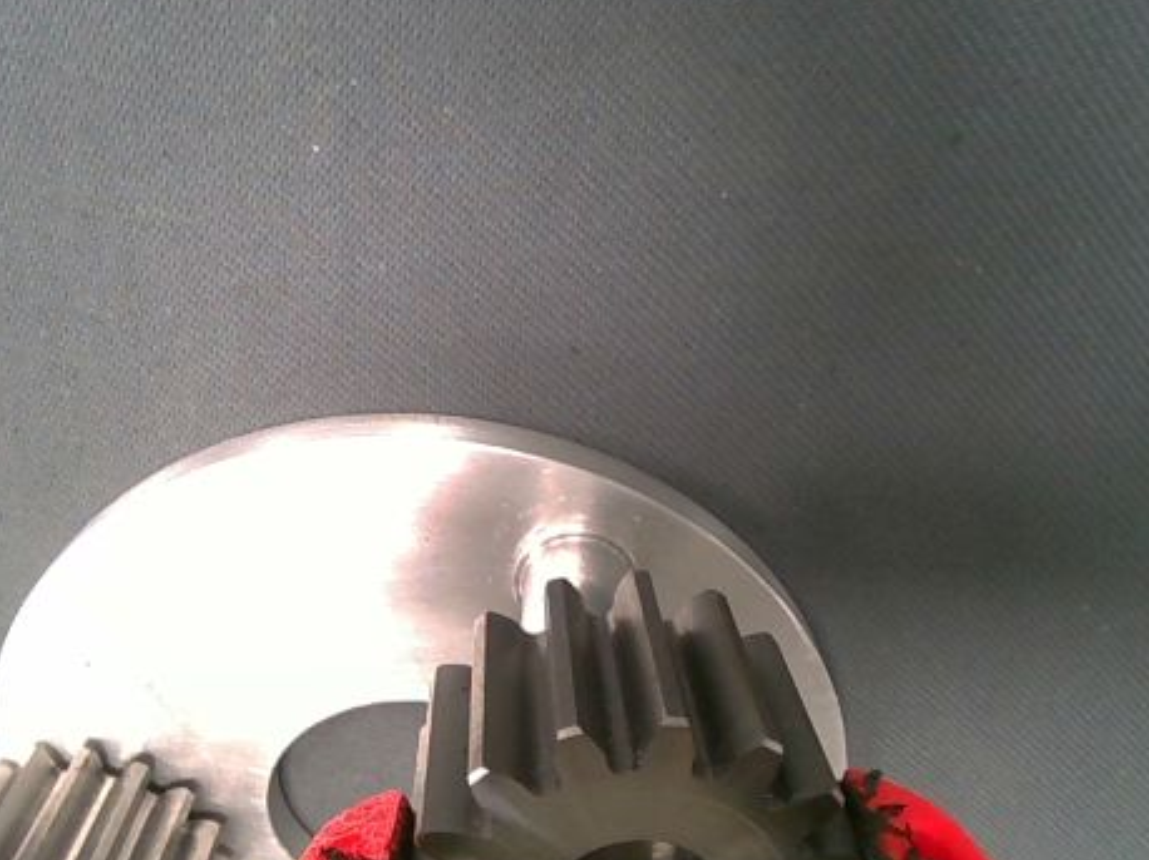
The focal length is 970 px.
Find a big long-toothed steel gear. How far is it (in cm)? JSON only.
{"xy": [628, 828], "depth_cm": 8.3}
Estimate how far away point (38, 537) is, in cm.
13.4
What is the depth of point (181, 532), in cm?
13.0
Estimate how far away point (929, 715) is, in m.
0.157
